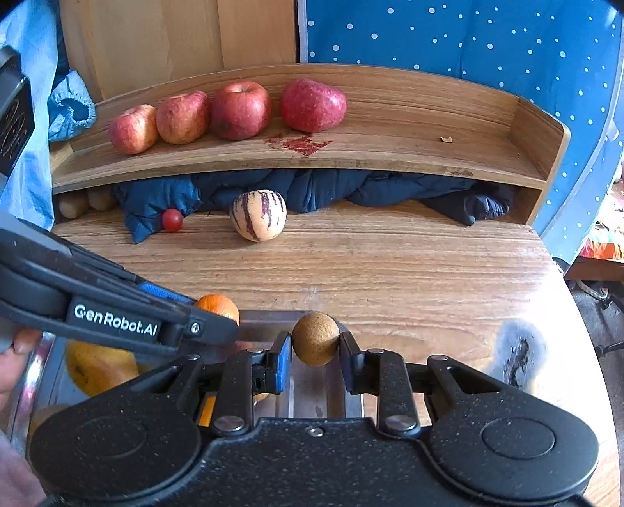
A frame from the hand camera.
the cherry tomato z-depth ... 27.8 centimetres
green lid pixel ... Not visible
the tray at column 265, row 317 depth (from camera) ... 20.3 centimetres
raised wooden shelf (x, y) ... column 390, row 148
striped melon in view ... Yes
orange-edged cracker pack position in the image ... No orange-edged cracker pack in view
